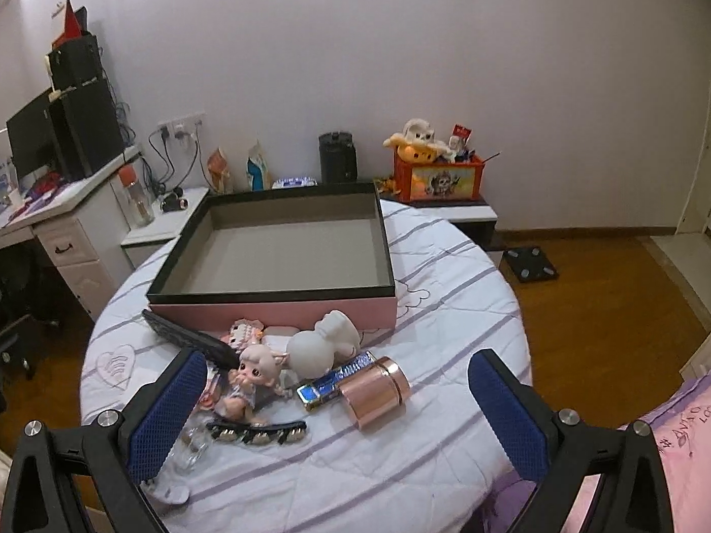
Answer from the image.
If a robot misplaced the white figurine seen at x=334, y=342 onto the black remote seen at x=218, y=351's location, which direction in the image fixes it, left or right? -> Right.
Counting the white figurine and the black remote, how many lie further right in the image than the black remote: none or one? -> One.
